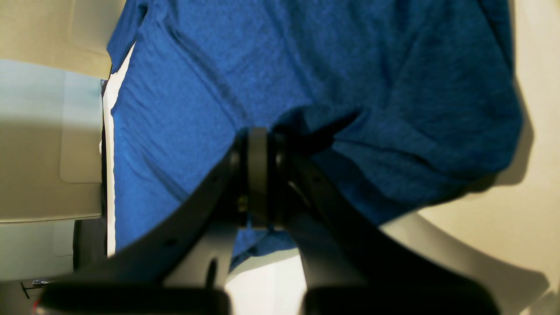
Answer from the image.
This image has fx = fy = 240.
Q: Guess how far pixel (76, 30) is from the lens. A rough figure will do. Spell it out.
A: Fifty-five centimetres.
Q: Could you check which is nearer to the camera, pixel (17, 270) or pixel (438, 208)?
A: Pixel (438, 208).
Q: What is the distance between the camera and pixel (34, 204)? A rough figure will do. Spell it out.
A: Fifty-eight centimetres.
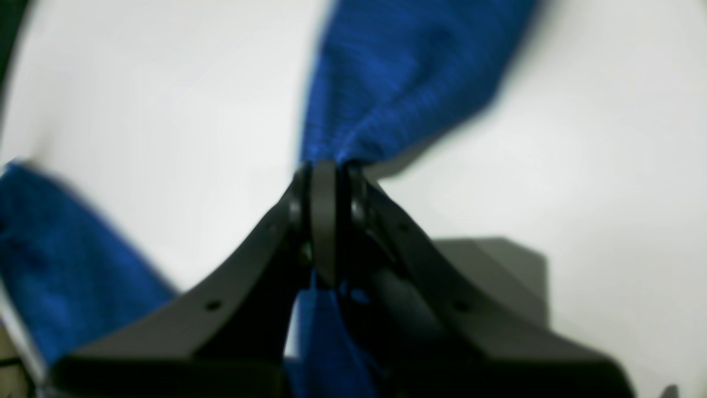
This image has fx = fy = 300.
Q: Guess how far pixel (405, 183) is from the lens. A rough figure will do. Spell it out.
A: Twelve centimetres.
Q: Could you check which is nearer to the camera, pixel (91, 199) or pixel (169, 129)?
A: Pixel (169, 129).
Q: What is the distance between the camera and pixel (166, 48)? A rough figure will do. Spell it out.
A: Nineteen centimetres.
